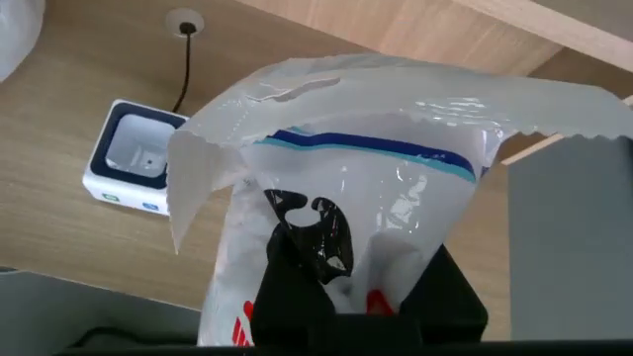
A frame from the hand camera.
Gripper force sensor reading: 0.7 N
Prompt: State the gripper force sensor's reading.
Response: 0.7 N

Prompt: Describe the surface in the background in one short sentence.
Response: It is a light brown surface with a wood-grain look.

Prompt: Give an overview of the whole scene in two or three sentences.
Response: A black gripper is at a white plastic bag with a torn, jagged top edge and blue and black printing. Behind it, a white and dark blue box-shaped device sits on a wood-look surface, near a black cable that runs into a round opening. Part of another whitish object shows at the upper left edge.

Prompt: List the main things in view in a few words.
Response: Plastic bag, black gripper, box-shaped device, black cable, wood-look surface

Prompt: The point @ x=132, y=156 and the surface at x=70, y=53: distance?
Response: ~8.4 in

